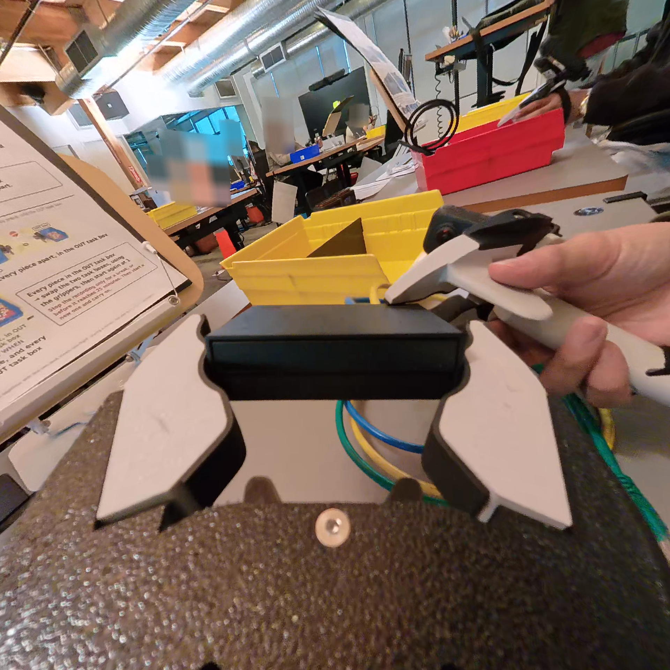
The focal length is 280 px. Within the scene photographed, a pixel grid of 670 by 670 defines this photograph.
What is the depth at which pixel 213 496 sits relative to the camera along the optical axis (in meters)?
0.068

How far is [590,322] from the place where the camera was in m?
0.133

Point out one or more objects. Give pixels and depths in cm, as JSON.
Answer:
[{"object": "black switch", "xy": [333, 341], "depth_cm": 8.3}, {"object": "instruction board", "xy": [72, 261], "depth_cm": 31.2}, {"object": "grey table", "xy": [300, 442], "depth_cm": 25.4}, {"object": "yellow bin", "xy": [326, 275], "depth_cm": 33.8}, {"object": "red bin", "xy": [489, 159], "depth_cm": 63.6}]

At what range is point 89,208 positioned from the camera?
34.4 centimetres

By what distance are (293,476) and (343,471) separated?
42mm

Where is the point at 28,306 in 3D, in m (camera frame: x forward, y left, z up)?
(0.274, 0.299, 0.028)

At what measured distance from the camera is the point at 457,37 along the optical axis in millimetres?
2554

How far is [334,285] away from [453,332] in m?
0.268

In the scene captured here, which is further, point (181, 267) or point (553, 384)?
point (181, 267)

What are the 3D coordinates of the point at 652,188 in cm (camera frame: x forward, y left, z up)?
(69.9, -78.9, 36.4)

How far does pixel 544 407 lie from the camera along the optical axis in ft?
0.252

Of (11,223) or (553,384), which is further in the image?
(11,223)

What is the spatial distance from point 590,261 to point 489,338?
0.082 m

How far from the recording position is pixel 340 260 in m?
0.307

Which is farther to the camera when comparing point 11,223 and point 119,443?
point 11,223

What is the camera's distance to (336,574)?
44mm

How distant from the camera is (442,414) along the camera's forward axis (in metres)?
0.075

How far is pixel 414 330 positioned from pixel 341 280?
0.251 metres
